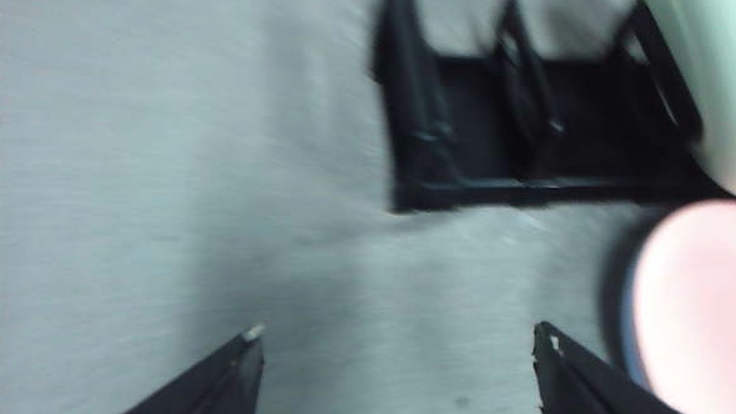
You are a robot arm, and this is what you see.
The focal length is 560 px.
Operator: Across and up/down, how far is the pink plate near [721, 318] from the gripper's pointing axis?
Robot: right: 0.194 m; down: 0.114 m
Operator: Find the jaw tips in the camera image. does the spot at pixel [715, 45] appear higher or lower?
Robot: higher
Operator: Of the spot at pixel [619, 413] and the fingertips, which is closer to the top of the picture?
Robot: the fingertips
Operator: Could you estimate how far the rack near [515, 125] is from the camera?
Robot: approx. 0.372 m
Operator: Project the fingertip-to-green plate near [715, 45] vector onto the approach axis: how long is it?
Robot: approx. 0.179 m
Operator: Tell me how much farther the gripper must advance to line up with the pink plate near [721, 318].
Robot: approx. 0.196 m
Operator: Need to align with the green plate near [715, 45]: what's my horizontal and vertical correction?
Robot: right: 0.150 m; up: 0.048 m
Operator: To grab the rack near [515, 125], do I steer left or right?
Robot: right
